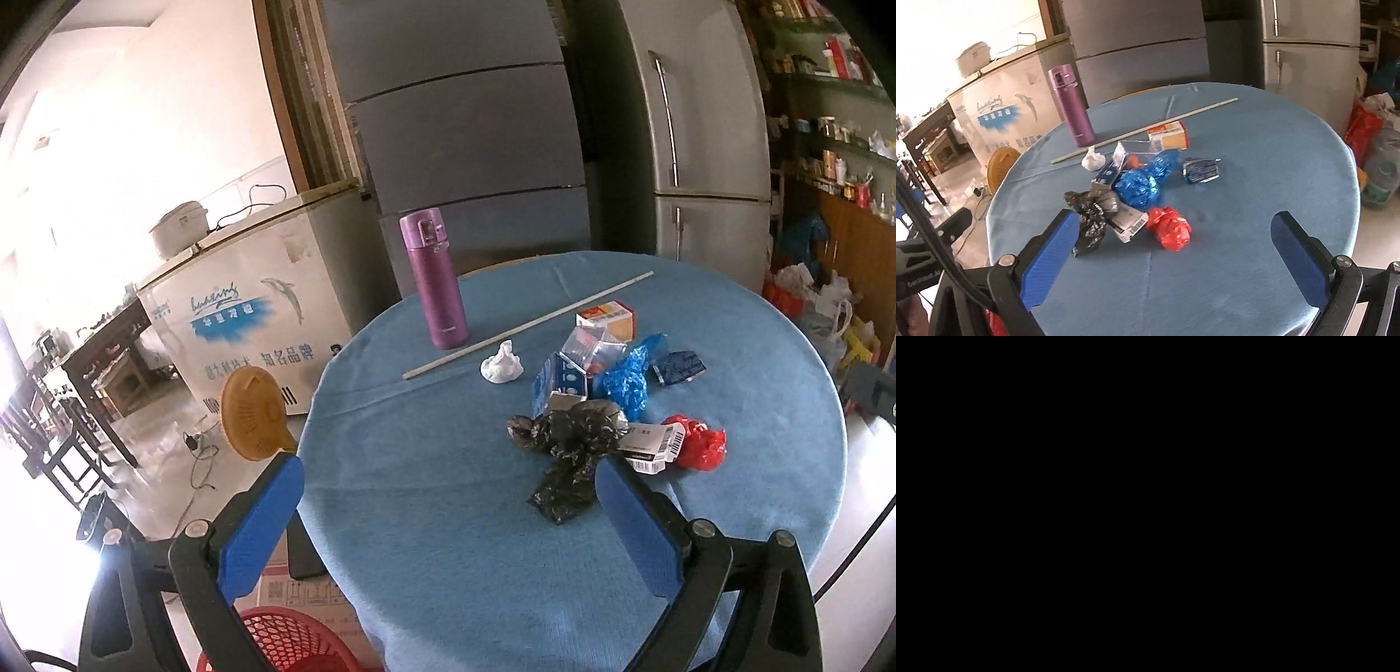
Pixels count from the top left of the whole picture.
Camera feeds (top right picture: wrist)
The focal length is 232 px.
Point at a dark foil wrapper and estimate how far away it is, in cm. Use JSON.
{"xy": [1201, 171], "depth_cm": 41.3}
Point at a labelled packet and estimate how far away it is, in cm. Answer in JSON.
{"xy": [1128, 222], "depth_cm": 30.4}
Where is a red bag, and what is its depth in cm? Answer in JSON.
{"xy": [1171, 228], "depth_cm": 29.0}
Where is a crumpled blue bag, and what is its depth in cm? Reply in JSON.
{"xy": [1145, 183], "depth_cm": 36.5}
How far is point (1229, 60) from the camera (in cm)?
144.6
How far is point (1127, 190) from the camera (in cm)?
35.5
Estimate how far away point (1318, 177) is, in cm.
37.4
